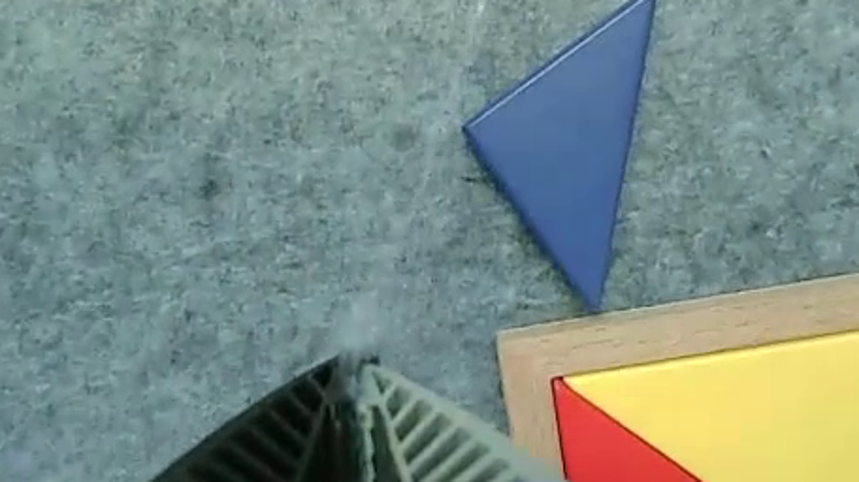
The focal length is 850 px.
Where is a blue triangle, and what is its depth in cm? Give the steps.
Position in the image: (552, 138)
Edge pixels: (467, 120), (628, 149)
Apparent size = sqrt((628 - 467)**2 + (149 - 120)**2) = 164 px
Physical size ~ 3.5 cm
Distance = focal length * physical size / apparent size = 850 * 3.5 / 164 = 18.1 cm
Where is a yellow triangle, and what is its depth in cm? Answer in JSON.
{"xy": [795, 430], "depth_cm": 17.9}
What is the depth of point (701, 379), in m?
0.179
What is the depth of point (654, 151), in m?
0.181
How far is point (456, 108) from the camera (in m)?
0.183
